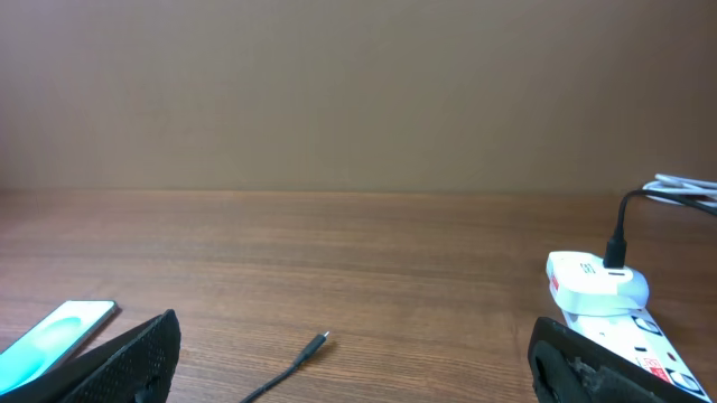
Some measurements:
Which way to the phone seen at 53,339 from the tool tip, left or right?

left

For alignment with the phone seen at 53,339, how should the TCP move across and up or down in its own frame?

29.9 cm to the left and 20.1 cm down

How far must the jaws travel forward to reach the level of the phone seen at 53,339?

19.2 cm

